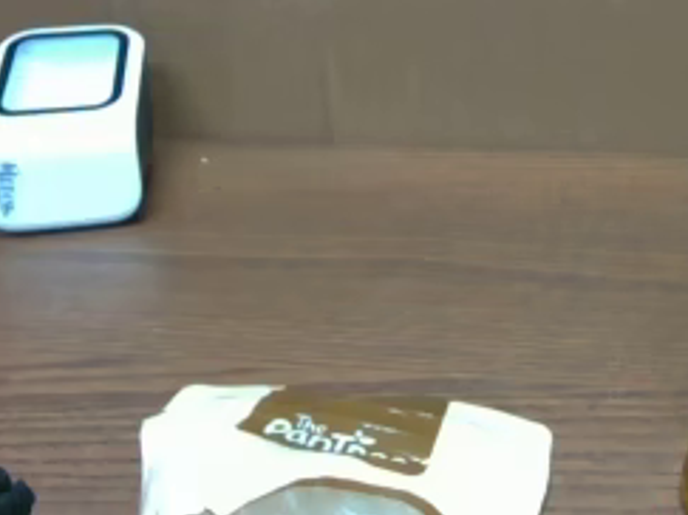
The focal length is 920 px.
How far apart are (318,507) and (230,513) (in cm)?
2.7

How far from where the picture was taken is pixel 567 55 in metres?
0.581

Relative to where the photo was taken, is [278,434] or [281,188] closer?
[278,434]

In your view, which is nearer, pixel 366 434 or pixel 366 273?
pixel 366 434

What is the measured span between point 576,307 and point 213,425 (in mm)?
194

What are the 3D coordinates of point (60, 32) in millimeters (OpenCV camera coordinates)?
(-175, -143, 610)

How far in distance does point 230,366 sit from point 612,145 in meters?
0.311

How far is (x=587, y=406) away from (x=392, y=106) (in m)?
0.305

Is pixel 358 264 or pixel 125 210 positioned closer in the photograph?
pixel 358 264

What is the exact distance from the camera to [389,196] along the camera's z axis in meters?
0.574

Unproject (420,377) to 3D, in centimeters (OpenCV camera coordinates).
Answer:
(3.6, 5.3, 41.5)

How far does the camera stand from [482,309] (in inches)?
17.99

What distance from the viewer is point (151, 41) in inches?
25.76

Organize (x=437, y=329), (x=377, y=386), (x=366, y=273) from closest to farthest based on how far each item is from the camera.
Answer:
1. (x=377, y=386)
2. (x=437, y=329)
3. (x=366, y=273)

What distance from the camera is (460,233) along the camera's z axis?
1.726ft

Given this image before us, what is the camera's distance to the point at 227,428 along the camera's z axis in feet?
1.137

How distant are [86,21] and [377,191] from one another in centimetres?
24.4

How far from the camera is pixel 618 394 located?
15.33 inches

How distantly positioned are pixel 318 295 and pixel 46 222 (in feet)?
0.582

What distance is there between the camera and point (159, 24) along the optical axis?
2.120 feet

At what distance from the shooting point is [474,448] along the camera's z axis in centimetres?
35.1

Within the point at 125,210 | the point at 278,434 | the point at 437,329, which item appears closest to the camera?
the point at 278,434

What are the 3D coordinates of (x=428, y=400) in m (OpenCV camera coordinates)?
(0.036, 0.058, 0.382)
